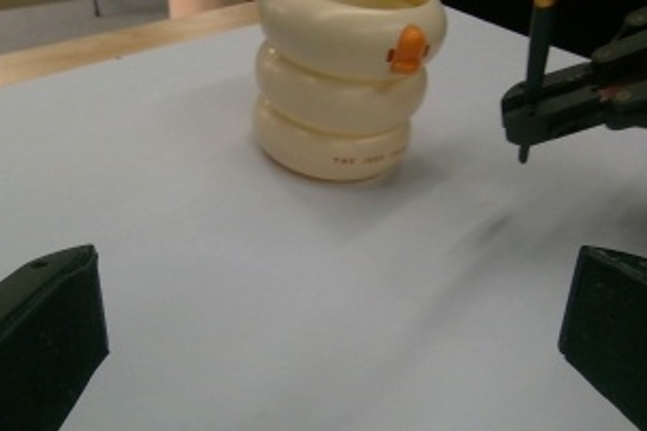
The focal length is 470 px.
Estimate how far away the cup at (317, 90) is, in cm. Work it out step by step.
Actual size ≈ 9.4 cm
Opposite edges: (259, 90), (425, 90)
Size in pixels = 425 − 259 = 166 px
Depth = focal length × actual size ÷ size in pixels = 470 × 9.4 ÷ 166 = 26.6 cm
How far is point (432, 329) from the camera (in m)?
0.22
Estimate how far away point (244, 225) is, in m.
0.25
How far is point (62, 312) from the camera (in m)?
0.08
